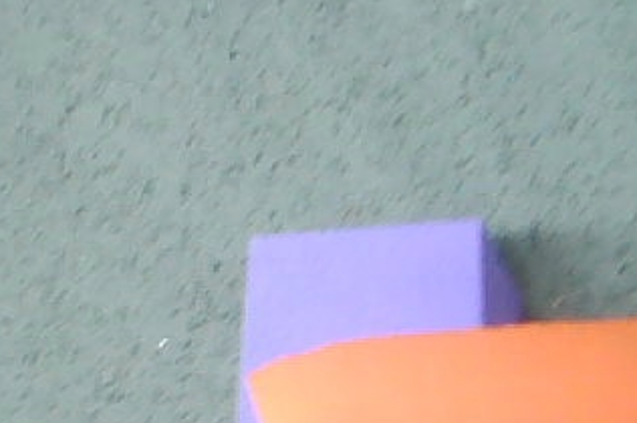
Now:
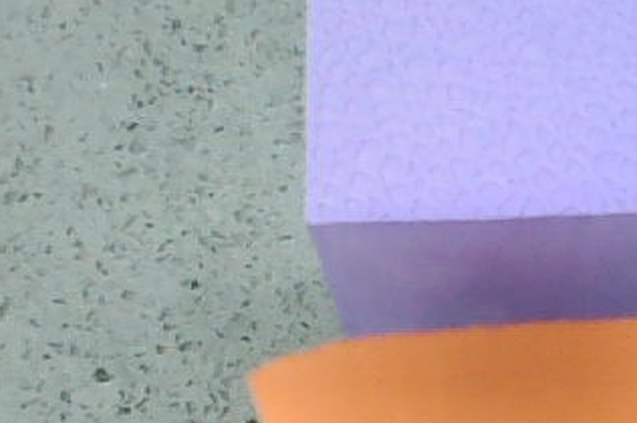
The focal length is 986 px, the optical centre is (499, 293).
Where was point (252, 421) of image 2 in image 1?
out of view
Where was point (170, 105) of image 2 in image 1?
[211, 329]
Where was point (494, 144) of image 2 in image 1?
hidden
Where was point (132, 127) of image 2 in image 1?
[186, 346]
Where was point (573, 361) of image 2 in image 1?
moved
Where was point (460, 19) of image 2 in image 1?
[335, 329]
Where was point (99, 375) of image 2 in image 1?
out of view
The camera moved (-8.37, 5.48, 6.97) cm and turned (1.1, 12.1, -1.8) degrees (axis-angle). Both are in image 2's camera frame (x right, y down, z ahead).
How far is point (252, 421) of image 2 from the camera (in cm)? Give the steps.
Same point in image 1: out of view, so can't triangulate
Estimated depth ≈ 19.3 cm
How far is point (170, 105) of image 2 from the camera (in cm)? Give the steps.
Same point in image 1: (211, 329)
Lens distortion: small
With the camera's turn undone = (211, 329) rotated by (-1.1, -12.1, 1.8) degrees = (-36, 339)
Parallax in y = 339 - 105 = 234 px
Pixels from centre = 339 - 293 = 46 px
Depth = (focal length * move down - pixels from centre * move ahead) / parallax = (986 * 5.48 - 46 * 6.97) / 234 = (5403.28 - 320.62) / 234 = 5082.66 / 234 = 21.7 cm
